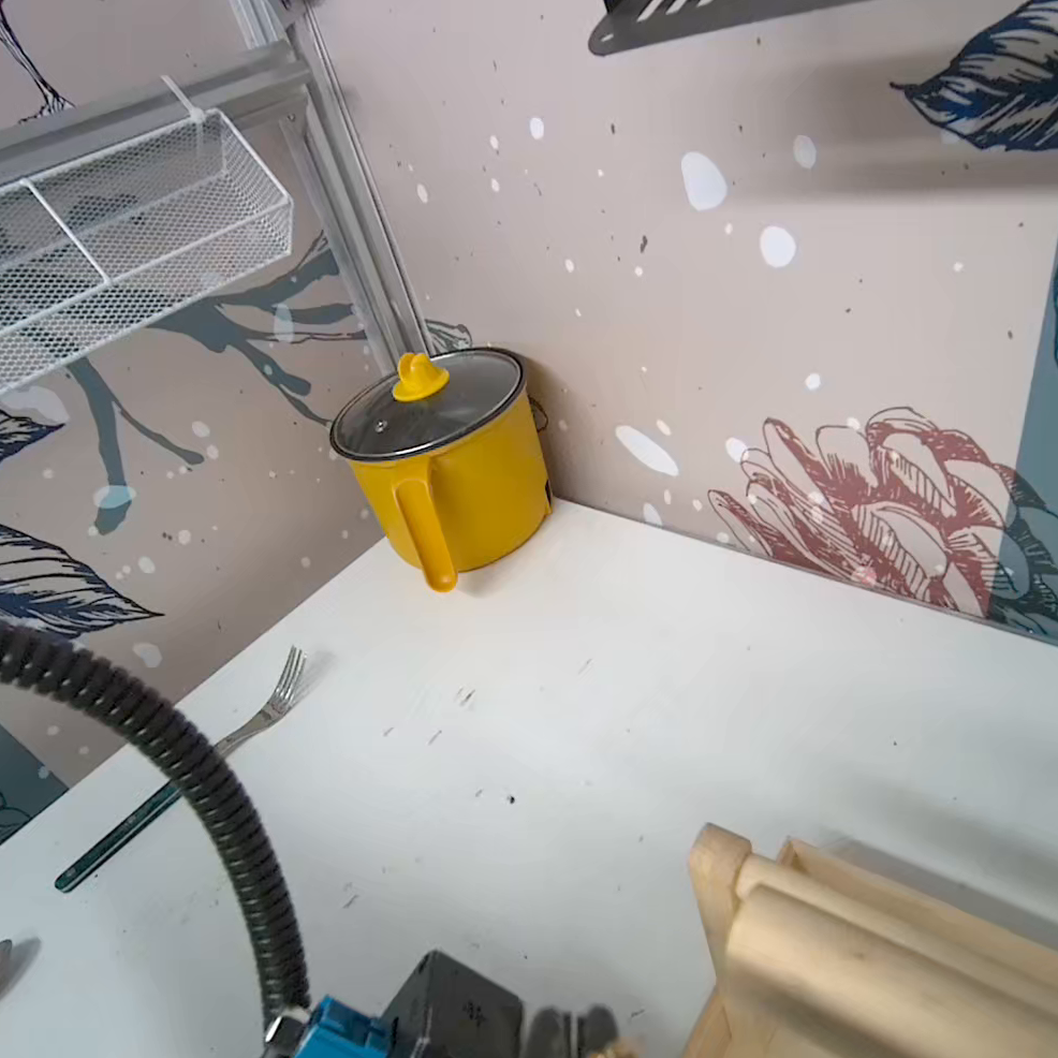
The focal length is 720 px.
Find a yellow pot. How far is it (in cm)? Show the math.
Position in the image: (439, 442)
Opposite edges: (371, 507), (531, 411)
Size in the image = sqrt((531 - 371)^2 + (507 - 411)^2) = 187 px
Actual size: about 14.9 cm
Distance = focal length * actual size / size in the image = 720 * 14.9 / 187 = 57.4 cm
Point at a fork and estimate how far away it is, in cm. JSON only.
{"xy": [274, 710], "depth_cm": 56.7}
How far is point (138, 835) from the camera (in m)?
0.512
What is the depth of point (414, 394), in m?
0.586
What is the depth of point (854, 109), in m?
0.379
